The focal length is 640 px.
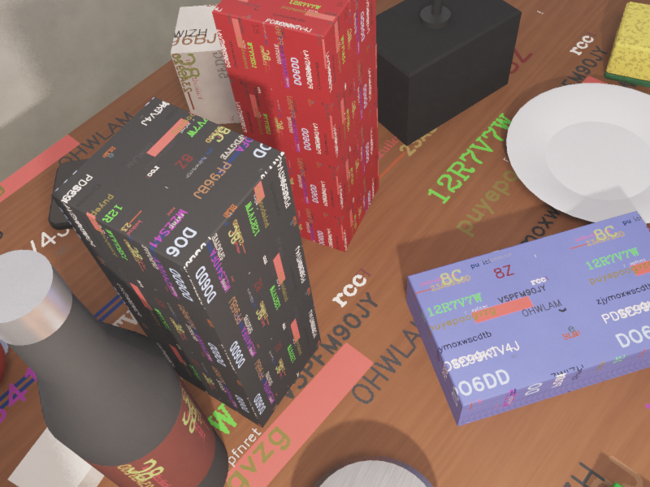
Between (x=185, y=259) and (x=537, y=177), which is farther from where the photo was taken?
(x=537, y=177)

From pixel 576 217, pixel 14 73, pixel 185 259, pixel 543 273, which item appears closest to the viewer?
pixel 185 259

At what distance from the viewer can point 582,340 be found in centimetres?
40.3

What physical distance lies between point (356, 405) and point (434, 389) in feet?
0.17

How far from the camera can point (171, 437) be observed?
31.4 cm

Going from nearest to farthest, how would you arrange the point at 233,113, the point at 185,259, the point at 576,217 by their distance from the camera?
the point at 185,259
the point at 576,217
the point at 233,113

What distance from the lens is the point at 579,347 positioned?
1.313 ft

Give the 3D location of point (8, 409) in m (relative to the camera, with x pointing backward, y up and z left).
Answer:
(-0.448, -0.116, 0.220)

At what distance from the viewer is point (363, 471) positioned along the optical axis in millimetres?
371

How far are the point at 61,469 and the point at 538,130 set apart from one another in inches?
17.32

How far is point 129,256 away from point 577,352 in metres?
0.27

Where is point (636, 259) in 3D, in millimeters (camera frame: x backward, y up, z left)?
(-433, -11, -209)

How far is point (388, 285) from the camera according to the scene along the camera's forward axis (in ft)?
1.58

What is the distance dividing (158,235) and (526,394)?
9.95 inches

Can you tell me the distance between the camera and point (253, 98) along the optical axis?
39.9 centimetres

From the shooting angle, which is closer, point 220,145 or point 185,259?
point 185,259

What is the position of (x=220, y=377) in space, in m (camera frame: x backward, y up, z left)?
(-0.381, -0.080, 0.062)

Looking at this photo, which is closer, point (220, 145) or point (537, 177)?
point (220, 145)

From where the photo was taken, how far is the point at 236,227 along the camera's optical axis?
28.6 centimetres

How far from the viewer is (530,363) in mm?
397

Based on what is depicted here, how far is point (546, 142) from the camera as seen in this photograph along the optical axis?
0.54 metres

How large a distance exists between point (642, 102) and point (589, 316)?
234 mm

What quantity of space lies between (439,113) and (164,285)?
332mm
